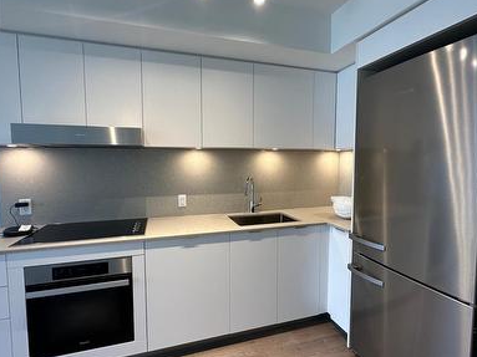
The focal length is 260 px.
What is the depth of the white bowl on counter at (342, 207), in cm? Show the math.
Edges: (342, 195), (342, 218)
Physical size ≈ 20.9 cm
Size in pixels = 218 - 195 = 23 px
Depth = focal length · physical size / size in pixels = 260 · 20.9 / 23 = 236.3 cm
